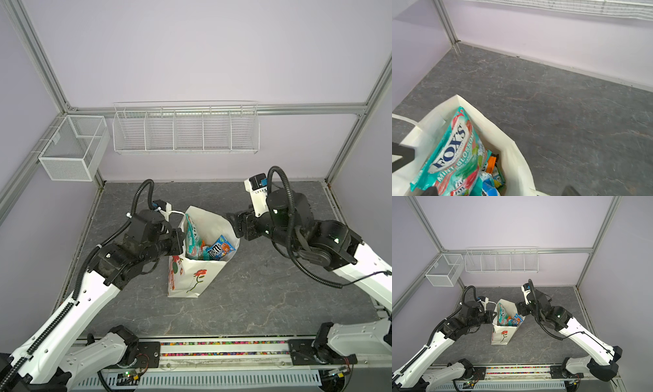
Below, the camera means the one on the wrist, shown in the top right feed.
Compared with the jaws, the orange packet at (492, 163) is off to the left.
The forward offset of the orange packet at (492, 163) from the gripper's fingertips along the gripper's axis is 7.0 in.
